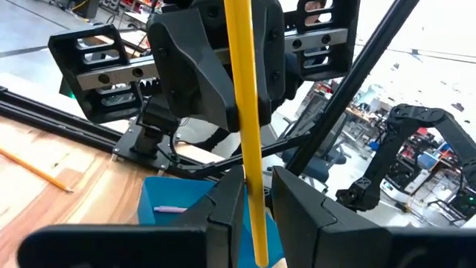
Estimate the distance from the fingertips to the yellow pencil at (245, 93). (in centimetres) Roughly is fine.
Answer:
4 centimetres
